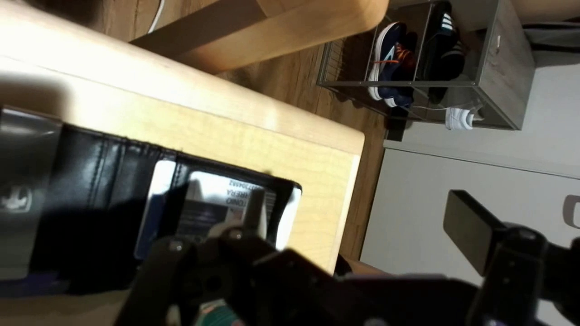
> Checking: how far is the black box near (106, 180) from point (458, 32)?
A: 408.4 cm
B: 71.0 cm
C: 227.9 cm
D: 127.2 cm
D: 127.2 cm
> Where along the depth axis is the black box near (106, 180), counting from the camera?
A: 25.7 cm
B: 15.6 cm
B: 15.6 cm
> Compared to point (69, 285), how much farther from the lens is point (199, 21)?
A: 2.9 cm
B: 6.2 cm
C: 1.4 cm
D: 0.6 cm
B: 6.2 cm
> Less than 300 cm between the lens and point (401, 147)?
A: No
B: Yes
B: Yes
